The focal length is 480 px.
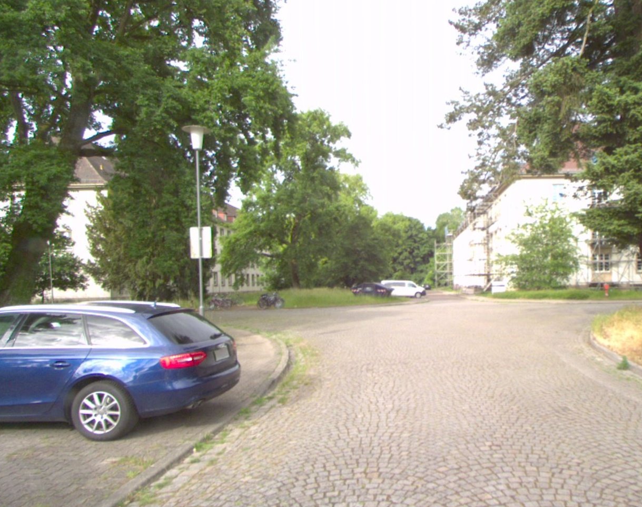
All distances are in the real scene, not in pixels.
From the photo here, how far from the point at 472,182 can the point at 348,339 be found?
7334mm

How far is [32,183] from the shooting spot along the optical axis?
1892cm

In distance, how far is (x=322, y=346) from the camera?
44.4 ft

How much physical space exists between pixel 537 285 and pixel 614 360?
32120mm

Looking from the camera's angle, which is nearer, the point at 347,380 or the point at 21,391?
the point at 21,391

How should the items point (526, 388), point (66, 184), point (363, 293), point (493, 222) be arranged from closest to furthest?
1. point (526, 388)
2. point (66, 184)
3. point (363, 293)
4. point (493, 222)

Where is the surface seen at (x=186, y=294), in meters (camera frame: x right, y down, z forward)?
(-10.49, 3.47, 42.46)

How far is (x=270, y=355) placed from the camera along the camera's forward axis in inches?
468

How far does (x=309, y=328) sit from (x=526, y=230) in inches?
1088

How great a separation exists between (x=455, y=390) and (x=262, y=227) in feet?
173

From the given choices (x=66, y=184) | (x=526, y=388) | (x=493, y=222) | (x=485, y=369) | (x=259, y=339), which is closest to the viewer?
(x=526, y=388)

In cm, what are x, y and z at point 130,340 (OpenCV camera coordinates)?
(-196, 96, 565)

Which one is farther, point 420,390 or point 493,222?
point 493,222

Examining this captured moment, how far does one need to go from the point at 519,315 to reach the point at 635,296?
55.4 ft

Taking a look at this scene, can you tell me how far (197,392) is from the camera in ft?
18.5

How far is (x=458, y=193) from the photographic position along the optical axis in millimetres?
17993

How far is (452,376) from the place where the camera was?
26.7 ft

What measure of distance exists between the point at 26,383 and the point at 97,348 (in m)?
0.71

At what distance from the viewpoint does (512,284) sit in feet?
138

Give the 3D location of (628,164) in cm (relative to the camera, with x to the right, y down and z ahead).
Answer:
(767, -227, 1087)

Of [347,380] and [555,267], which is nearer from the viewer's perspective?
[347,380]

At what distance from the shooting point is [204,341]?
6.10m

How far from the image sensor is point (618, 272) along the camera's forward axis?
4252 centimetres
